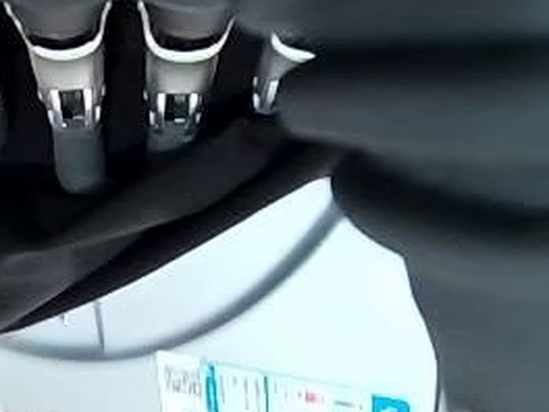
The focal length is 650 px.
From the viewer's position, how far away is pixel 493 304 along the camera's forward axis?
0.275ft

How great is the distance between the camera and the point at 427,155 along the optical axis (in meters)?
0.076

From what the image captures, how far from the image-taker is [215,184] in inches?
6.94

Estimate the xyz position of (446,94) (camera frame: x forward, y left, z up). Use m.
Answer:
(0.069, -0.016, 0.011)

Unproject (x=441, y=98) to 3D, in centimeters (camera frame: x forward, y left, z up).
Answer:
(7.0, -1.6, 1.0)

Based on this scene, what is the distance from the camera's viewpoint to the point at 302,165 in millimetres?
174

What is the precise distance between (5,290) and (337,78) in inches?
5.78

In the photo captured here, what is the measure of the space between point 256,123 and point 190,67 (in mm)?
52

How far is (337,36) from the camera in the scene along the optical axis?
0.074 meters

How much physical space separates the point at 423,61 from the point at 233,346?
0.303m

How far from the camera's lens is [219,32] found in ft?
0.372

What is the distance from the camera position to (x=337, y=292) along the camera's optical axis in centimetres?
32.3

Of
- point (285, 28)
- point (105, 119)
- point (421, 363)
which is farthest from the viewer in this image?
point (421, 363)

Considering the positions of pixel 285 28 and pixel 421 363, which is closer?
pixel 285 28

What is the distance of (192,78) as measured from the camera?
12.4 cm

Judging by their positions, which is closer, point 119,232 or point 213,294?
point 119,232

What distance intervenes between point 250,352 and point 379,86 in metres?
0.298

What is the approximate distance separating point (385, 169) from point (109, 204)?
112mm

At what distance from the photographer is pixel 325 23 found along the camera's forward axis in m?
0.073

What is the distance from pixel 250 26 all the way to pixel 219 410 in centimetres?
33.8

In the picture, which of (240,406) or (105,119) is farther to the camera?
(240,406)

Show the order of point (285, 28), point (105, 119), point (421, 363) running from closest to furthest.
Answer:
point (285, 28), point (105, 119), point (421, 363)

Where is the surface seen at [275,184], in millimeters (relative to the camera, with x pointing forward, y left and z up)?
(177, 0, 6)
